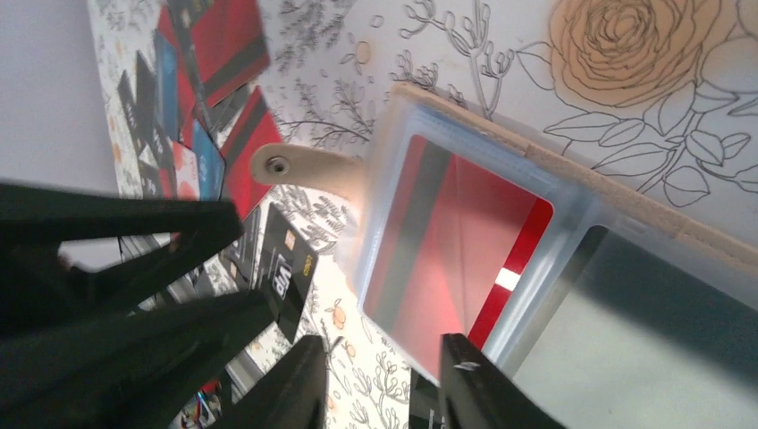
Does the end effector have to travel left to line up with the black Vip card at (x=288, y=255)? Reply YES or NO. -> YES.
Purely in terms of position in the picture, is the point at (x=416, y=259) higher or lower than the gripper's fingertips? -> The point at (x=416, y=259) is higher in the picture.
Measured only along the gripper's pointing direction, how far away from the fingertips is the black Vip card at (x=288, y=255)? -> Something like 0.132 m.
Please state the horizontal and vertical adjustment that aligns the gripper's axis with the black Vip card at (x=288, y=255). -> Go 0.063 m left and 0.051 m down.
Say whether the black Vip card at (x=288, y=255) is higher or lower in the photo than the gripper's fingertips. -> The black Vip card at (x=288, y=255) is higher in the photo.
